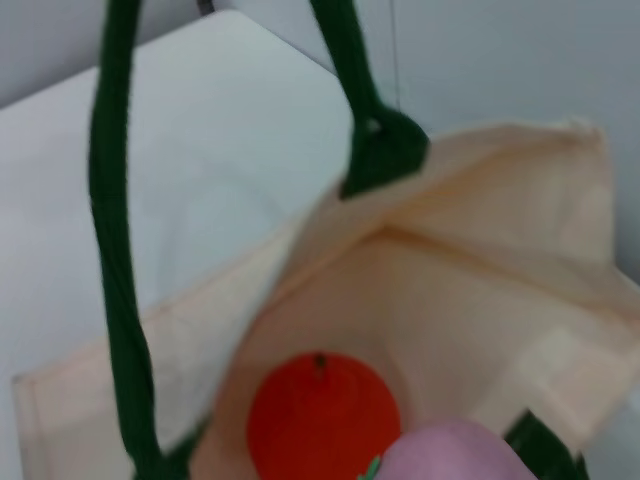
Find an orange. Give the pixel, then the depth in inches.

<323, 415>, 14.2 in

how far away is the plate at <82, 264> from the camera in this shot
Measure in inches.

No plate in view.

Can you see the open handbag? (Y/N)

Y.

distance camera the spot at <452, 49>
Measure in inches.

18.9

